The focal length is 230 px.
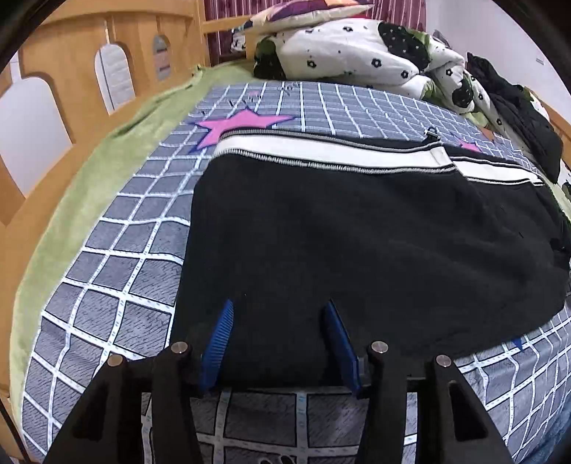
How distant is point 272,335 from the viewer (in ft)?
0.342

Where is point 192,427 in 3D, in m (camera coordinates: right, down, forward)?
(-0.026, 0.053, 0.041)

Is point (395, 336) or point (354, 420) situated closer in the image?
point (354, 420)

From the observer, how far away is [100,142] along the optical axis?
0.934ft

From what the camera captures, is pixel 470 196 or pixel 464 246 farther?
pixel 470 196

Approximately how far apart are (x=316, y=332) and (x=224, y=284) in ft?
0.187

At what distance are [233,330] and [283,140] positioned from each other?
6.95 inches

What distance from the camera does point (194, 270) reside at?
0.131 meters

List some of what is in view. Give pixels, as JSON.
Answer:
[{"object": "floral quilt", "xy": [356, 45]}, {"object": "dark jacket", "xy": [518, 115]}]

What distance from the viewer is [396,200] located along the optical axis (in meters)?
0.174

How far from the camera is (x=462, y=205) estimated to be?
167 mm

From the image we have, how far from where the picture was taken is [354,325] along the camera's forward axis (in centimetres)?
8.8

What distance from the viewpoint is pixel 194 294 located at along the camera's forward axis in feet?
0.397

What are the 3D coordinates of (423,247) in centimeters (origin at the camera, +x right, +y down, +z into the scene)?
(10.1, 1.0, 14.4)

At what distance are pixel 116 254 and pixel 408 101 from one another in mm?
641

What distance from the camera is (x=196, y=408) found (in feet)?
0.283

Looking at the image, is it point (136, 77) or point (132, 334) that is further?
point (136, 77)

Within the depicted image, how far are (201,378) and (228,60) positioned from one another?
1797 millimetres
